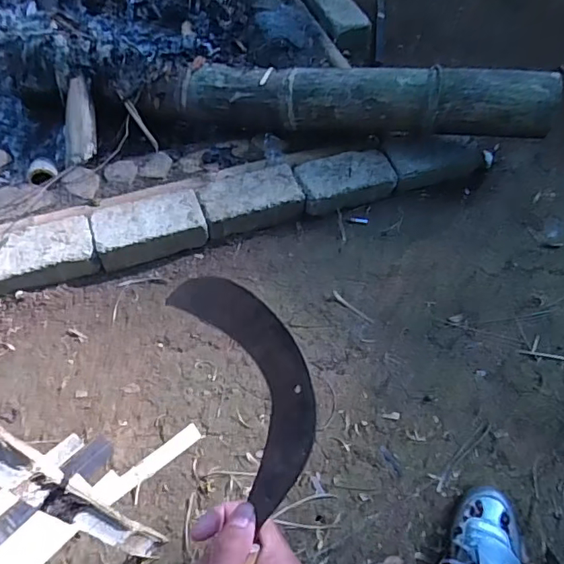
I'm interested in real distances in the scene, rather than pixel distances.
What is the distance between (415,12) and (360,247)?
900mm

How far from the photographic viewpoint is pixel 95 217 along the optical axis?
38.81 inches

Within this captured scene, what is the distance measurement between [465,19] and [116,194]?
45.69 inches

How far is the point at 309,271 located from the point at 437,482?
1.444ft

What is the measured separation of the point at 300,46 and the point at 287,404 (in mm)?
1243

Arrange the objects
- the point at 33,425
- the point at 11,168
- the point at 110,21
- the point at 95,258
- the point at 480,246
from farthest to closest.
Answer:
the point at 110,21 → the point at 11,168 → the point at 480,246 → the point at 95,258 → the point at 33,425

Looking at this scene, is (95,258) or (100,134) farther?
(100,134)

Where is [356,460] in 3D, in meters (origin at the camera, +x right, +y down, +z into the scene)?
(0.117, 0.281, 0.807)

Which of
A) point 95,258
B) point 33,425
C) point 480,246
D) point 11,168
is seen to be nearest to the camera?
point 33,425

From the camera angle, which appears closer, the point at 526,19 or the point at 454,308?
the point at 454,308

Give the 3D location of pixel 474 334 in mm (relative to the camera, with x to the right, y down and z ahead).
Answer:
(354, 97, 946)

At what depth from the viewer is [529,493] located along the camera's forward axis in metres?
0.78

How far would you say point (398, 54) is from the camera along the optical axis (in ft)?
4.66

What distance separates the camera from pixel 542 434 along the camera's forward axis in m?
0.84

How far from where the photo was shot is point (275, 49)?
1.35 meters

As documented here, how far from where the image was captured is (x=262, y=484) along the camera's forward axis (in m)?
0.31

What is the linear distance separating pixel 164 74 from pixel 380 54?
2.073ft

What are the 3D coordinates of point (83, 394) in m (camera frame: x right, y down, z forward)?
(-0.338, 0.191, 0.872)

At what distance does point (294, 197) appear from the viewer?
1043mm

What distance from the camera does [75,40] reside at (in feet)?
3.82

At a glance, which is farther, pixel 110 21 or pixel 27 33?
pixel 110 21

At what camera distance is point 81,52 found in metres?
1.15

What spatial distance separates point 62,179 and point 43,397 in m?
0.46
